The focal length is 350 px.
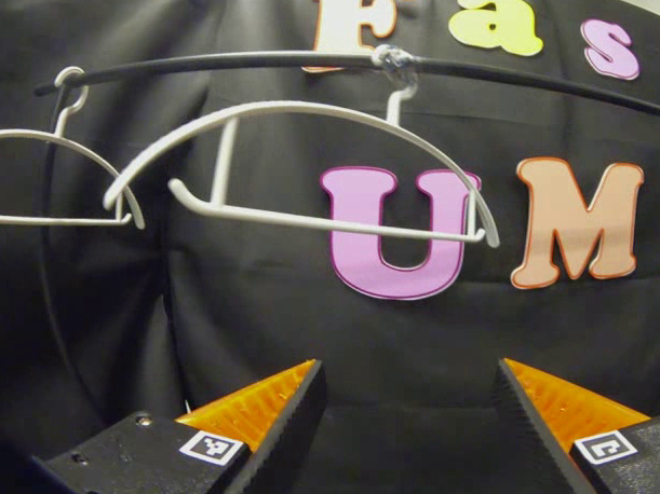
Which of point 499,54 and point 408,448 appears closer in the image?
point 499,54

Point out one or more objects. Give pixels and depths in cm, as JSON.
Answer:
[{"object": "black rail", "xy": [542, 82], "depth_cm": 25.4}]

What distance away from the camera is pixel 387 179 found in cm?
63.7

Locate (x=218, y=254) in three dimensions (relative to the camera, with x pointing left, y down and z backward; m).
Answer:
(0.230, 0.021, -0.686)

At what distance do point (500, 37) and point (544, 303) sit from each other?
68.0 cm

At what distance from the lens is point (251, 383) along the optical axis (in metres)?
0.705

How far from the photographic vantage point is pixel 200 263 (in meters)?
0.691

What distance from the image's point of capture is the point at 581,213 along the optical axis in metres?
0.544

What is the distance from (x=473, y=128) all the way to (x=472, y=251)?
276mm

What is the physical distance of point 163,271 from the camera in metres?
0.699

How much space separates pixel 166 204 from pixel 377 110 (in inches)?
19.26

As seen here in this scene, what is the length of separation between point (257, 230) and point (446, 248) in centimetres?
37.2

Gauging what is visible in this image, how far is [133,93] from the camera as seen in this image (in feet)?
1.660

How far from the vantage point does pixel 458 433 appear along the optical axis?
2.102ft

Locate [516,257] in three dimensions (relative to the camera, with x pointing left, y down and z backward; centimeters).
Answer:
(-36.1, 3.1, -60.4)

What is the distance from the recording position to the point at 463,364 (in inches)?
25.34

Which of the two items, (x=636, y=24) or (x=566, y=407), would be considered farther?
(x=636, y=24)
